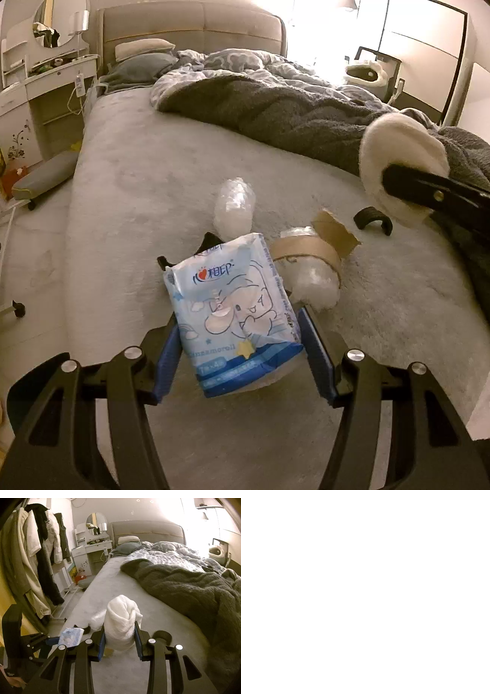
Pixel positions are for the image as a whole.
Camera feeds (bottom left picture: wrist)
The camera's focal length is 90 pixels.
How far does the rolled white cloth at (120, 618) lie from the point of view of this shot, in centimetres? 9.0
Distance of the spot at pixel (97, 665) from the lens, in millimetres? 153
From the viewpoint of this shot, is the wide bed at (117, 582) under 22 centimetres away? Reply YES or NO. NO
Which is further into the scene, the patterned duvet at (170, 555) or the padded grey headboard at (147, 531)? padded grey headboard
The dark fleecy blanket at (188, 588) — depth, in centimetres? 20.5
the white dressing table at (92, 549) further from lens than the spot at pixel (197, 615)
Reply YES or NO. YES
